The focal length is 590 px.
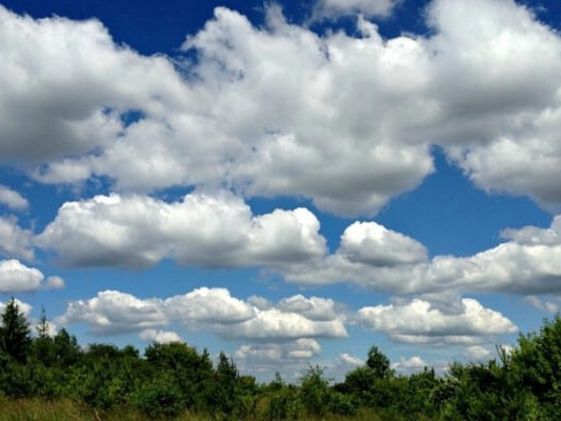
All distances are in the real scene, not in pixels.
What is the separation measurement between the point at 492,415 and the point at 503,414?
0.19m

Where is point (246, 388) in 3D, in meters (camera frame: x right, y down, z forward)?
(-1.70, 8.99, 29.73)

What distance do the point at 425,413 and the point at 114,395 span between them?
37.7 feet

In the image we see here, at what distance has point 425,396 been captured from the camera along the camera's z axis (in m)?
23.6

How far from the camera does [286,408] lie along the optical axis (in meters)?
19.7

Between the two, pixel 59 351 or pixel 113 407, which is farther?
pixel 59 351

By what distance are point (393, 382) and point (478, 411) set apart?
20.9m

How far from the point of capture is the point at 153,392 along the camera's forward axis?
1938 centimetres

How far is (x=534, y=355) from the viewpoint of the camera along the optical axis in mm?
11046

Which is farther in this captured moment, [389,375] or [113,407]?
[389,375]

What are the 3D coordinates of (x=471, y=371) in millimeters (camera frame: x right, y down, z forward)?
(3638, 3064, 11289)

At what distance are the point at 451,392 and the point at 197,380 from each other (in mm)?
13740

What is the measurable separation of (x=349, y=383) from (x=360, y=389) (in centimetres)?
93

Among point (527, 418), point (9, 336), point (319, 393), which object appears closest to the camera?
point (527, 418)

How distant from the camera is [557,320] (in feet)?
36.9

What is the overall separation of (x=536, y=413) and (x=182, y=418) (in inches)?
428

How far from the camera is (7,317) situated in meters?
53.2

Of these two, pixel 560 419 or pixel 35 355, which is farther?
pixel 35 355

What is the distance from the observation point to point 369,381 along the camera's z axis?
112 feet

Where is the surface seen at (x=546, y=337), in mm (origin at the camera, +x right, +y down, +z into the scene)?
(4983, 2372, 11071)

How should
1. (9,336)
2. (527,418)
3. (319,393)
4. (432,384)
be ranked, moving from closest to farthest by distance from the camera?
1. (527,418)
2. (319,393)
3. (432,384)
4. (9,336)

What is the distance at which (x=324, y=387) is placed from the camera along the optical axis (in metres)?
24.7

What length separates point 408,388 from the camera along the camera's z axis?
29.8 m
